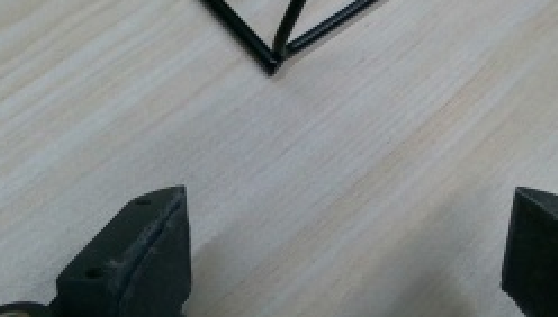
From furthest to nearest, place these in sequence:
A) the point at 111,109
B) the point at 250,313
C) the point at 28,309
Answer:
the point at 111,109 → the point at 250,313 → the point at 28,309

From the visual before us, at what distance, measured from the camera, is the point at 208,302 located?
11.2 centimetres

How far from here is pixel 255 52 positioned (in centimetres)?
13.7

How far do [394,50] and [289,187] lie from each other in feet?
0.172

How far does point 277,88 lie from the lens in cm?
13.5

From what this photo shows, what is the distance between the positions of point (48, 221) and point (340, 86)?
0.269 ft

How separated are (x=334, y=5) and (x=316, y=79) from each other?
0.087ft

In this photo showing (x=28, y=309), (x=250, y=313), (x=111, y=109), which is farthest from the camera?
(x=111, y=109)

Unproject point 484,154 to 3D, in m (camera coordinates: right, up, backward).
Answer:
(0.055, 0.001, -0.129)

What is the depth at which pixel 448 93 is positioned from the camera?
136 millimetres

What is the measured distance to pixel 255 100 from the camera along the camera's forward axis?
0.133 metres

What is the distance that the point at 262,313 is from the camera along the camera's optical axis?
0.111 metres

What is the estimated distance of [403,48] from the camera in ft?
0.465

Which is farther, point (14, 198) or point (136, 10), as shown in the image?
point (136, 10)

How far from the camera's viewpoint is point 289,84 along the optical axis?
0.445 feet

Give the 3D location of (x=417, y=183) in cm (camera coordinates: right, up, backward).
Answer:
(3.6, -0.6, -12.5)

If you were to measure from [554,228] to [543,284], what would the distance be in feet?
0.036

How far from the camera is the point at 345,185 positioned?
124 mm

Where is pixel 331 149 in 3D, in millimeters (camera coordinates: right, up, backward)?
(14, 2, -128)

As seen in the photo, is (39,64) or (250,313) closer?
(250,313)

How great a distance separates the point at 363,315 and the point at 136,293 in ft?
0.199

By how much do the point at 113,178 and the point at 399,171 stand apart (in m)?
0.072
